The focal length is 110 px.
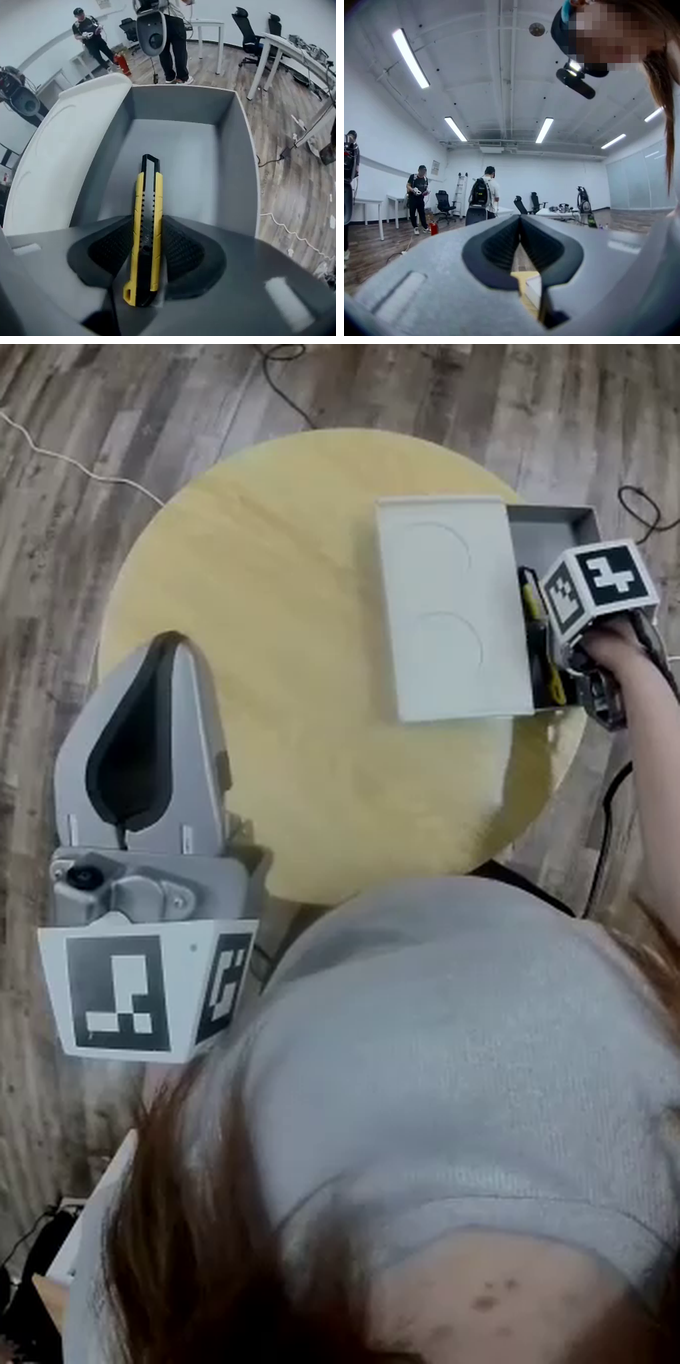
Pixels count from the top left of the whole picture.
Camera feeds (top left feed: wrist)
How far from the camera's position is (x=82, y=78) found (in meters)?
1.667

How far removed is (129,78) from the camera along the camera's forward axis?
55.66 inches

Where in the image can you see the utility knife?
(146, 227)

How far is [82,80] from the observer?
170.2 cm

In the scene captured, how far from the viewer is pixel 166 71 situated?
1032 millimetres

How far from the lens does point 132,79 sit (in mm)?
1374
